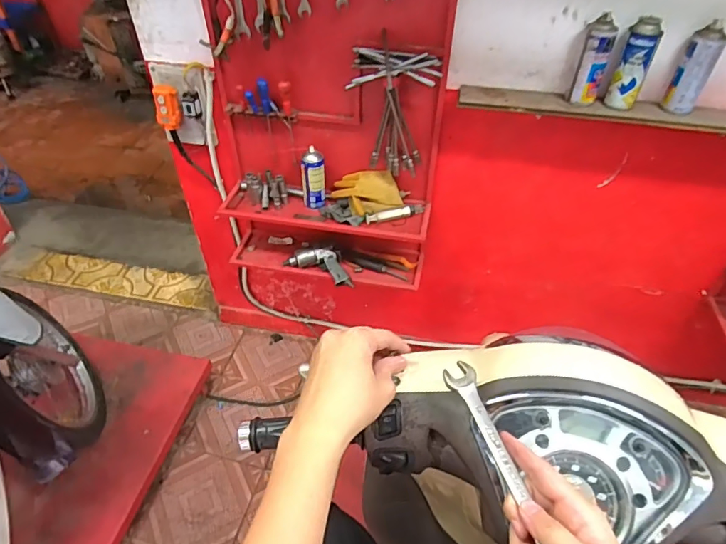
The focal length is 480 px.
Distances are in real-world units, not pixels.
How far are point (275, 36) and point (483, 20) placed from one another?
0.469 m

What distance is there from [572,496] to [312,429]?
0.199 metres

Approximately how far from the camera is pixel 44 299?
78.24 inches

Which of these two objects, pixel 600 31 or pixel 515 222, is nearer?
pixel 600 31

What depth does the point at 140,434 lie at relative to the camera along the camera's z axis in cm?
151.1

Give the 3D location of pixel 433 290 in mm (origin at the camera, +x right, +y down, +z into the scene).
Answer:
(241, 62, 1644)

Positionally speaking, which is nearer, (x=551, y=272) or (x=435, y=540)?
(x=435, y=540)

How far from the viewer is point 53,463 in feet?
3.888

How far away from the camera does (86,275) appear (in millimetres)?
2085

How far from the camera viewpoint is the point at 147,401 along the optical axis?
5.273 feet

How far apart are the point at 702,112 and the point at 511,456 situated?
3.487 feet

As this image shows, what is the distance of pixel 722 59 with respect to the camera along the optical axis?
100.4 centimetres

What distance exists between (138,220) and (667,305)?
2.305 meters

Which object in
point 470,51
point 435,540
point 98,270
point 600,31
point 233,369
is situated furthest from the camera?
point 98,270

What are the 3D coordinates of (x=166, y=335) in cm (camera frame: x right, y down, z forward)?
(-77.9, 25.0, 191.8)

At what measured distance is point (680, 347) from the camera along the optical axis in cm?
159.6

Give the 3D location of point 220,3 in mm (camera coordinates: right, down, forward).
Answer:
(-323, -606, 1091)

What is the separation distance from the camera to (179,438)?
1617 millimetres

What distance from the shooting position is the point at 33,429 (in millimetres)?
1150

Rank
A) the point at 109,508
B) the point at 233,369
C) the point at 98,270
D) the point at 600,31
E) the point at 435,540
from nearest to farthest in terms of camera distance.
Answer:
1. the point at 435,540
2. the point at 600,31
3. the point at 109,508
4. the point at 233,369
5. the point at 98,270

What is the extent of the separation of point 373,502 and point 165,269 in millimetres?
1629

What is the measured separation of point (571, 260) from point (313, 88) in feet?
2.943

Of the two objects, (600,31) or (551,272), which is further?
(551,272)
